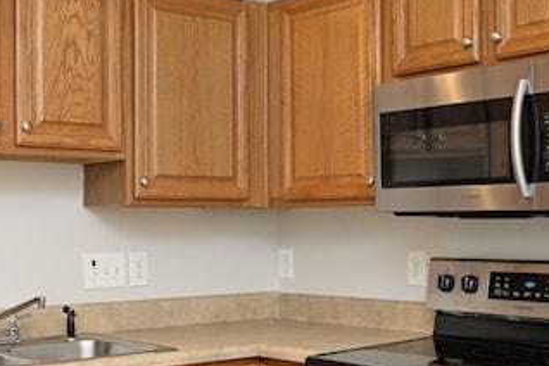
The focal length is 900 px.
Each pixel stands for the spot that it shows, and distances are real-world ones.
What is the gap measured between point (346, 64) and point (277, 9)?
42cm

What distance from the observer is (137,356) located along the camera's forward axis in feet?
8.40

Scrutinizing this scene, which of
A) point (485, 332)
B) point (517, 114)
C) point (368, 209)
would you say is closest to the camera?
point (517, 114)

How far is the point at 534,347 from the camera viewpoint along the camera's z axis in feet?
8.72

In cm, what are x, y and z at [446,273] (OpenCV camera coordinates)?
(56, 29, 292)

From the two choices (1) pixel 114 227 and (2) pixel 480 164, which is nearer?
(2) pixel 480 164

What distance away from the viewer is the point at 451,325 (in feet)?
9.52

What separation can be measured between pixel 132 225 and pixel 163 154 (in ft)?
1.33

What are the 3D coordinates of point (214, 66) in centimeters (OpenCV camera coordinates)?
(-21, -40, 313)

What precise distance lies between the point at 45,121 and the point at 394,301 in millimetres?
1366

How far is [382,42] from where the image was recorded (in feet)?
9.40

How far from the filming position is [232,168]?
315cm

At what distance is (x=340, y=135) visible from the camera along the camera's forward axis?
9.77 feet

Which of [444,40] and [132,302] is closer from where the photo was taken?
[444,40]

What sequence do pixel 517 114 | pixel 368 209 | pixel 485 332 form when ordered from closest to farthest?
pixel 517 114
pixel 485 332
pixel 368 209

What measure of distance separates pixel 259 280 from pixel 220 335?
63 centimetres

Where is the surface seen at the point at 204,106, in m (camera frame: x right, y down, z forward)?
(-0.24, -0.26, 3.09)

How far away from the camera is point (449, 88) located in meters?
2.60

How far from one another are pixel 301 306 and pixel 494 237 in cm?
93

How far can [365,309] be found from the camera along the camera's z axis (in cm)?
328

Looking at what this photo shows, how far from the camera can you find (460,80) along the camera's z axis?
8.43 feet

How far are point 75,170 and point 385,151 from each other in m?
1.09

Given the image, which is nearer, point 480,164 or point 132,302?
point 480,164
